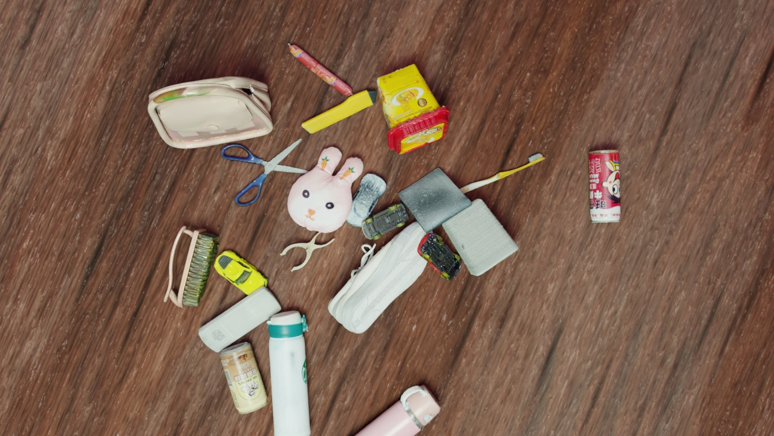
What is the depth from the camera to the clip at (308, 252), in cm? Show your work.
Edge pixels: (291, 271), (334, 238)
Actual size parallel to the image plane ~ 10.0 cm
Size in pixels = sqrt((334 - 291)**2 + (271 - 238)**2) = 54 px
Focal length ~ 550 px
Depth = focal length * actual size / size in pixels = 550 * 10.0 / 54 = 101.9 cm
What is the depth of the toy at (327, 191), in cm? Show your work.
Edge pixels: (339, 149), (303, 227)
Actual size parallel to the image plane ~ 15.7 cm
Size in pixels = sqrt((339 - 303)**2 + (227 - 149)**2) = 86 px
Depth = focal length * actual size / size in pixels = 550 * 15.7 / 86 = 100.4 cm
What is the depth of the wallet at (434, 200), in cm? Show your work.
Edge pixels: (411, 213), (455, 184)
Actual size parallel to the image plane ~ 9.6 cm
Size in pixels = sqrt((455 - 411)**2 + (213 - 184)**2) = 53 px
Depth = focal length * actual size / size in pixels = 550 * 9.6 / 53 = 99.6 cm
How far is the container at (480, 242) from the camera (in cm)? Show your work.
Edge pixels: (460, 212), (497, 264)
Actual size parallel to the image plane ~ 11.7 cm
Size in pixels = sqrt((497 - 460)**2 + (264 - 212)**2) = 64 px
Depth = focal length * actual size / size in pixels = 550 * 11.7 / 64 = 100.5 cm
